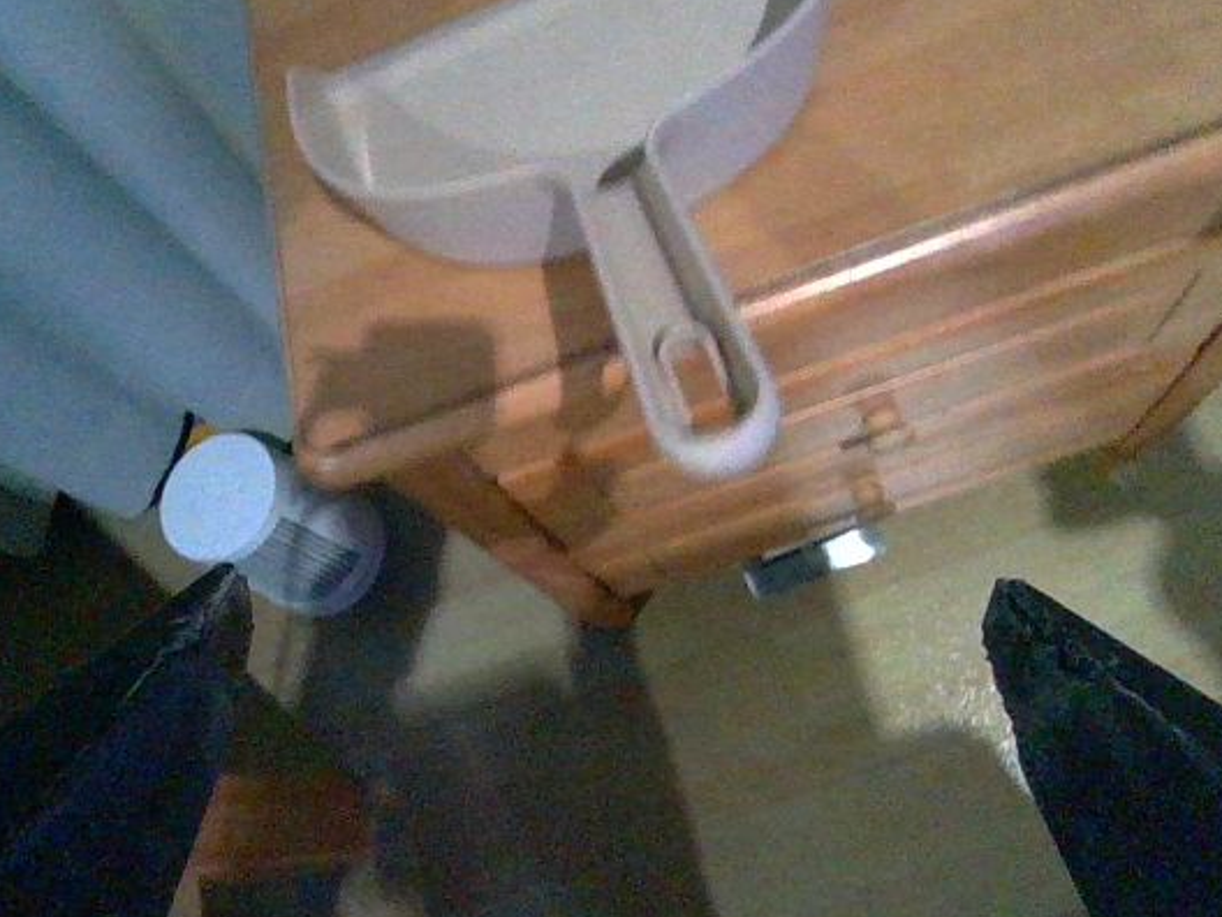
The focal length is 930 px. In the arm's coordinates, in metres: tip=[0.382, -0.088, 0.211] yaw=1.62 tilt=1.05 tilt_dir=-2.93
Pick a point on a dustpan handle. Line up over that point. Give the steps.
Dustpan handle: at (670, 304)
Spot straight below the gripper: (783, 874)
Error right in the image ≈ -0.001 m
Error up in the image ≈ 0.116 m
Image right, in the arm's axes = (cos(yaw), sin(yaw)) = (cos(1.62), sin(1.62)) = (-0.049, 0.999)
Image up, in the arm's axes = (-sin(yaw), cos(yaw)) = (-0.999, -0.049)
Move = error right × image right + error up × image up = -0.001 × (-0.049, 0.999) + 0.116 × (-0.999, -0.049) = (-0.116, -0.007) m
New position = tip + move = (0.382, -0.088) + (-0.116, -0.007) = (0.266, -0.095) m
Length of the move = √((-0.116)² + (-0.007)²) = 0.116 m
Lined up already (within 0.02 m)? 0.116 ≥ 0.02, so no
